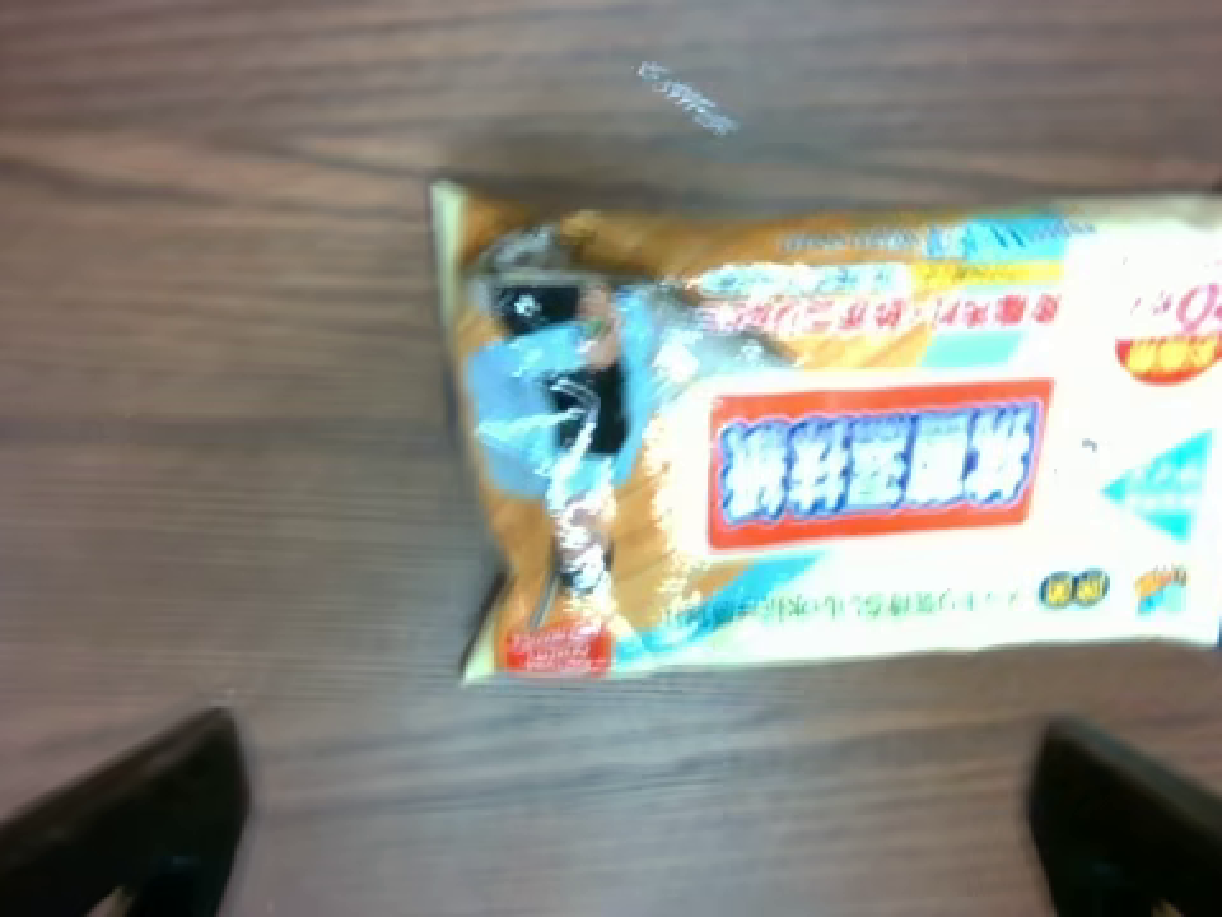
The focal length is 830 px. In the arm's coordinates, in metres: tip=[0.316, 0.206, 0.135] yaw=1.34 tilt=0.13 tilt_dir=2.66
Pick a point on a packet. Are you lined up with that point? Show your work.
Packet: at (864, 434)
Spot straight below the gripper: (621, 469)
Offset right in the image ~ 0.058 m
Offset up in the image ~ 0.008 m
Image right, in the arm's axes = (cos(yaw), sin(yaw)) = (cos(1.34), sin(1.34)) = (0.229, 0.973)
Image up, in the arm's axes = (-sin(yaw), cos(yaw)) = (-0.973, 0.229)
Move = offset right * image right + offset up * image up = 0.058 * (0.229, 0.973) + 0.008 * (-0.973, 0.229) = (0.005, 0.058) m
New position = tip + move = (0.316, 0.206) + (0.005, 0.058) = (0.321, 0.264) m
Length of the move = sqrt(0.005**2 + 0.058**2) = 0.058 m
Lined up (within 0.02 m)? 0.058 >= 0.02, so no
